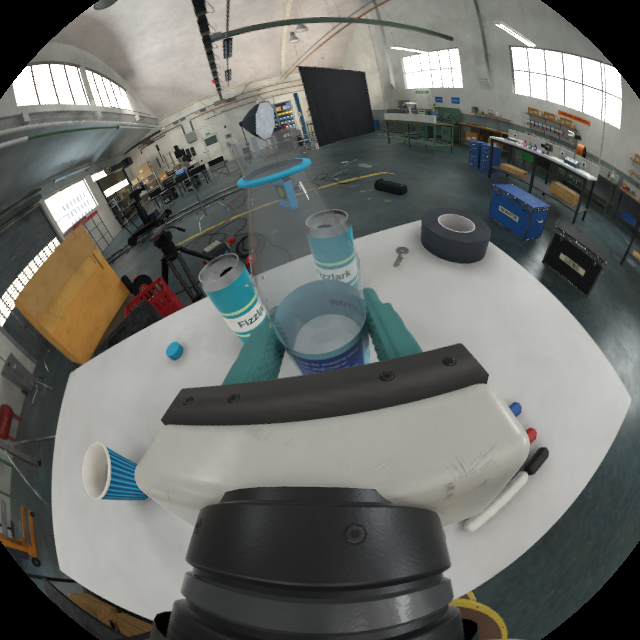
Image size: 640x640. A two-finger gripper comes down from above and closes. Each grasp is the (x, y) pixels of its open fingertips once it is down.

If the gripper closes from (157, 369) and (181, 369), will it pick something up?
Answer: No

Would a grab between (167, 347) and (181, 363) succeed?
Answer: Yes

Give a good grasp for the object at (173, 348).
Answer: [[167, 363], [185, 341]]

